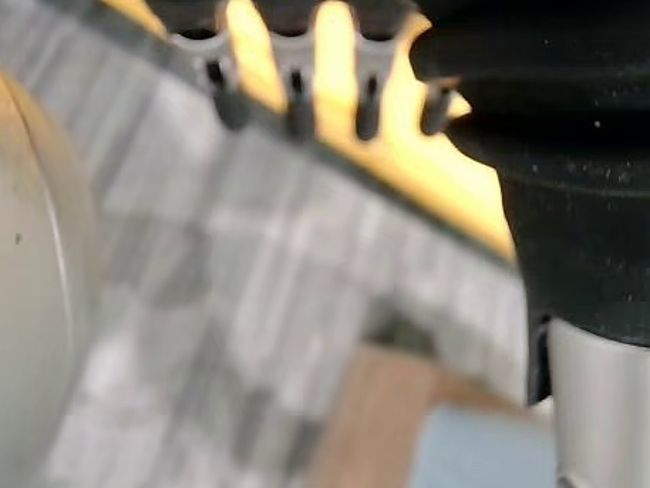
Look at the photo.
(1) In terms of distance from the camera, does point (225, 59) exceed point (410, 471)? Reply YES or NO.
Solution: NO
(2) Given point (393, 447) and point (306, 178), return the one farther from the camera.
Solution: Point (306, 178)
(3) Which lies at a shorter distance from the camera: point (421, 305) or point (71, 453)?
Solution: Point (71, 453)
